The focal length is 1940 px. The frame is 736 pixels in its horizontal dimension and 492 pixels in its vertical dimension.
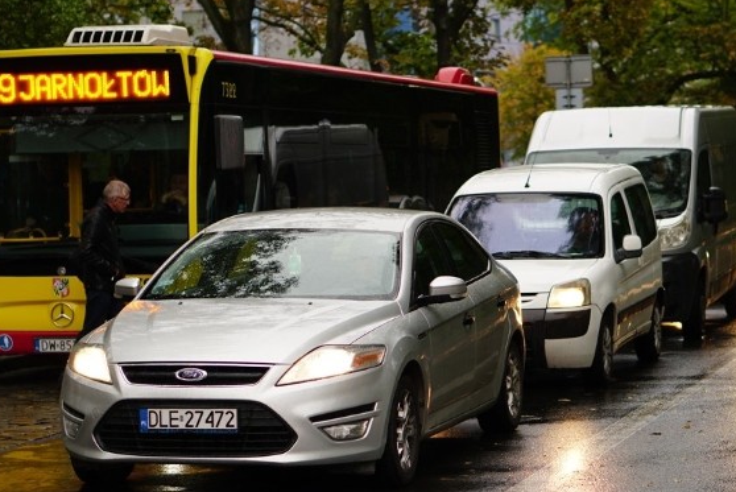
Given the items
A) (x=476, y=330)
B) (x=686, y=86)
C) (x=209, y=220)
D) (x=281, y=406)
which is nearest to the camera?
(x=281, y=406)

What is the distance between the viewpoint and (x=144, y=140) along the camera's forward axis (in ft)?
51.5

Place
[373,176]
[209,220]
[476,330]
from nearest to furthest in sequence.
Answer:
[476,330], [209,220], [373,176]

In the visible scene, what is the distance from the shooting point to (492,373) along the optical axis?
11571mm

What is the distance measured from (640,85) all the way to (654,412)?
1636 inches

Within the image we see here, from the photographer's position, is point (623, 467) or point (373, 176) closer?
point (623, 467)

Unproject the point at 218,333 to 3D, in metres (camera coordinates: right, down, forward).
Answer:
(-0.74, 0.43, 9.60)

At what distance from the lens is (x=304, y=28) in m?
37.0

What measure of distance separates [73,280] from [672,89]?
3983 centimetres

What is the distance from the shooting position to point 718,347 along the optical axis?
1833 cm

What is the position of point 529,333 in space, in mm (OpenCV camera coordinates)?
(1208, 651, 14505)

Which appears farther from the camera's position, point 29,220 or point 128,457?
point 29,220

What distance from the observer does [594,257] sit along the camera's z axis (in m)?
15.2

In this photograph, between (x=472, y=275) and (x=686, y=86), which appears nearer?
(x=472, y=275)

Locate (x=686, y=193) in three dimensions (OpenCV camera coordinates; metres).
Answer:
(3.20, -0.53, 19.47)

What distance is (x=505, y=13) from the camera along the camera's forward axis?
4340 centimetres

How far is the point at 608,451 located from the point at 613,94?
42.4 meters

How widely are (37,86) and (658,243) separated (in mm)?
5481

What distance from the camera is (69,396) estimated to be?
975 cm

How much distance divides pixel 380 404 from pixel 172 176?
646 centimetres

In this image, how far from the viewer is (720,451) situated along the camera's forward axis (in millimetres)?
11100

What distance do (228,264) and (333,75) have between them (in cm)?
816

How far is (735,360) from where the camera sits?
55.7ft
